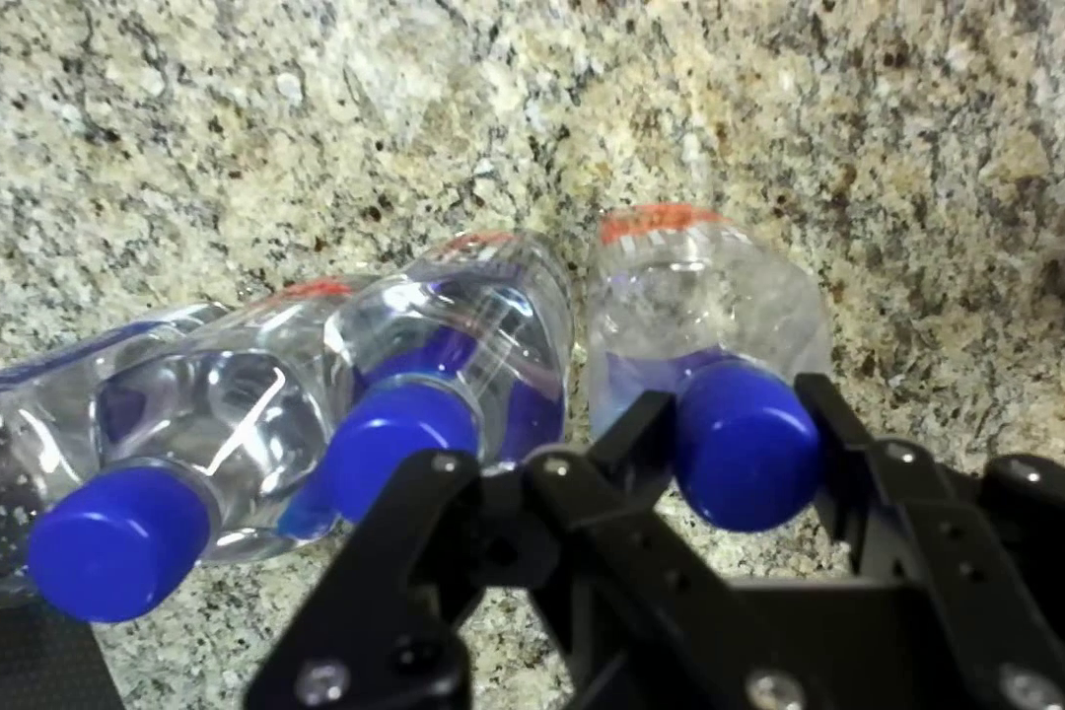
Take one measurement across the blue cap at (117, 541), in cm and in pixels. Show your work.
Physical span: about 2.9 cm
Edges: (78, 490), (162, 599)
Span in the image = sqrt((162 - 78)^2 + (599 - 490)^2) = 138 px
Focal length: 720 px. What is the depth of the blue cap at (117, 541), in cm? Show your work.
Depth = focal length * physical span / span in the image = 720 * 2.9 / 138 = 15.1 cm
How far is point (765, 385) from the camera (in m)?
0.146
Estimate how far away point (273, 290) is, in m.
0.319
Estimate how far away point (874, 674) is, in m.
0.081
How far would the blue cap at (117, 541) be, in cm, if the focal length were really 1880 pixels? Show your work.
Depth = focal length * physical span / span in the image = 1880 * 2.9 / 138 = 39.5 cm
